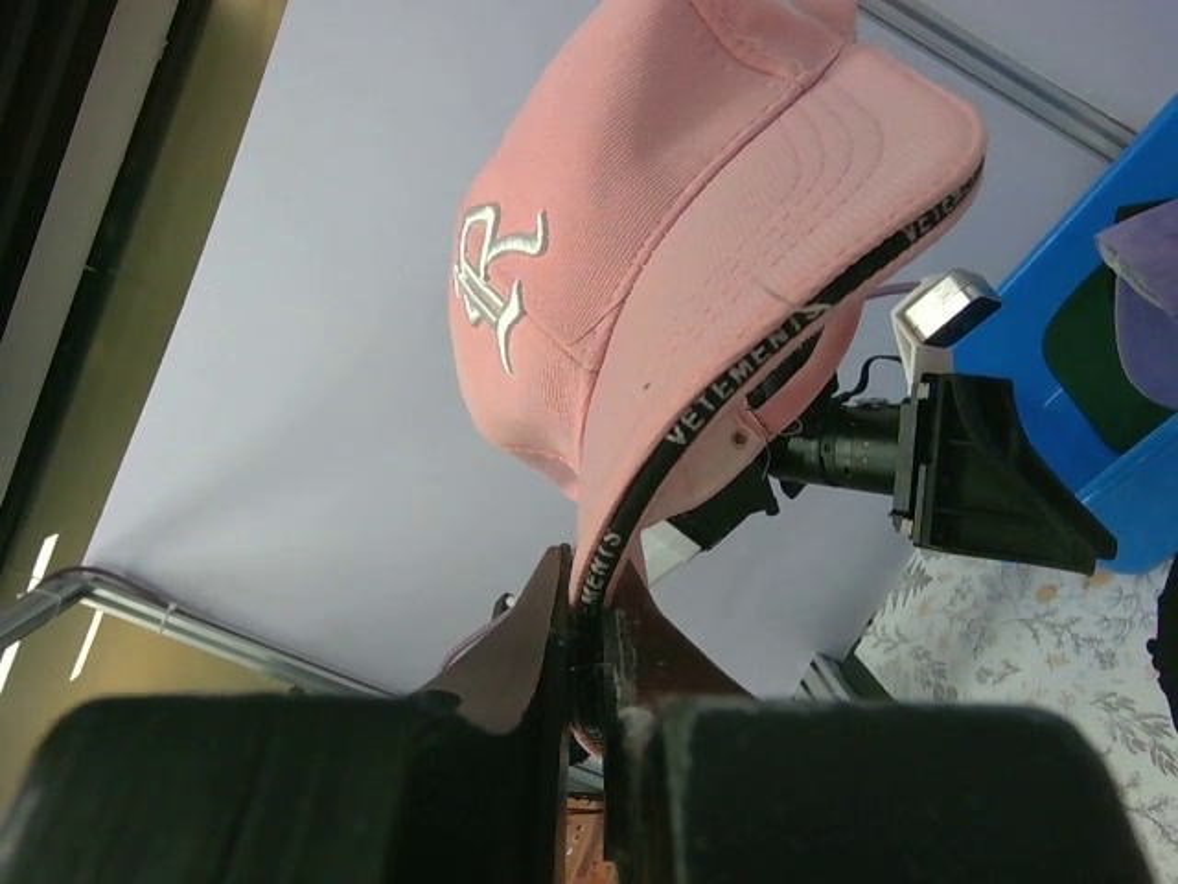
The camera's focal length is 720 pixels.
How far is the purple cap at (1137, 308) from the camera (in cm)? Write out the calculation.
Actual span: about 14.3 cm
Opposite edges: (1137, 214), (1137, 391)
Apparent span = 391 - 214 = 177 px
Depth = focal length * actual span / apparent span = 720 * 14.3 / 177 = 58.2 cm
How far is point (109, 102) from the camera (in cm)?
210.6
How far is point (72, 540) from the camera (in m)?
2.48
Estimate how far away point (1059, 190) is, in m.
0.86
